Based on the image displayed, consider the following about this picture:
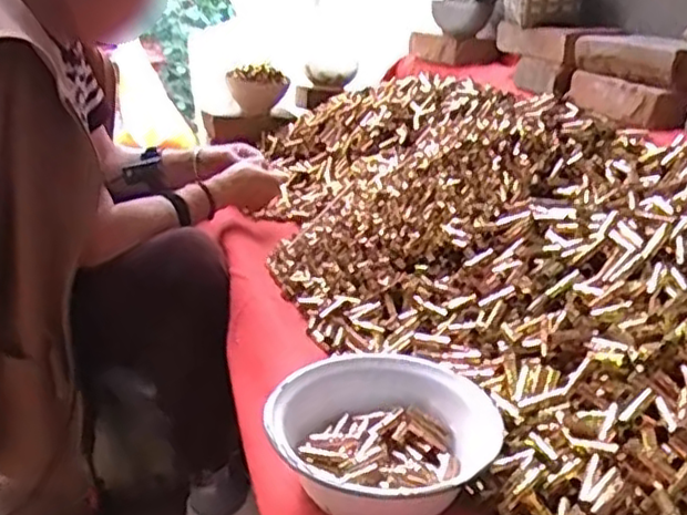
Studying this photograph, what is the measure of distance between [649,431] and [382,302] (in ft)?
1.171

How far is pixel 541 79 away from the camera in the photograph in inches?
47.04

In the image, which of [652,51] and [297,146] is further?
[297,146]

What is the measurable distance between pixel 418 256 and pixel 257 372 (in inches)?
9.21

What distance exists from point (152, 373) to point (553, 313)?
0.700 meters

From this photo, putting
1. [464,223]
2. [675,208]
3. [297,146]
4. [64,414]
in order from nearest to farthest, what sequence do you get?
[675,208], [464,223], [64,414], [297,146]

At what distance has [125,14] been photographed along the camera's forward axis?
3.768ft

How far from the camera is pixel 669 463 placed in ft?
1.678

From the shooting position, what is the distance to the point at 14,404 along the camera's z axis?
1106 millimetres

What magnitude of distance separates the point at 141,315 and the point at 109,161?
0.378 m

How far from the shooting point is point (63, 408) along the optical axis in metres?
1.127

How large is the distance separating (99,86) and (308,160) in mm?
394

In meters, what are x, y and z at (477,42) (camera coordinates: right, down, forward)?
(0.273, -0.439, 1.502)

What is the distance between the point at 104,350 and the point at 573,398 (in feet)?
2.446

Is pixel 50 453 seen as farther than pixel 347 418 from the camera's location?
Yes

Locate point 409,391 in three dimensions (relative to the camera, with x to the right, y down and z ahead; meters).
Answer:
(0.056, 0.115, 0.619)

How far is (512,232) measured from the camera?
0.838m

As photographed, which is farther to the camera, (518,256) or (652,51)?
(652,51)

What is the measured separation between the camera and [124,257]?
0.995 meters

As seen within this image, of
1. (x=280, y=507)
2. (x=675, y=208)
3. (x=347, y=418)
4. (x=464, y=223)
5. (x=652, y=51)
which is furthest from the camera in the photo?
(x=652, y=51)

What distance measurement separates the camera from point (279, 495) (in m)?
0.572

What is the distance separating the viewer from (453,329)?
2.428 feet

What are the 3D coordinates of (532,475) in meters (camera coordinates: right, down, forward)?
(0.142, 0.164, 0.543)
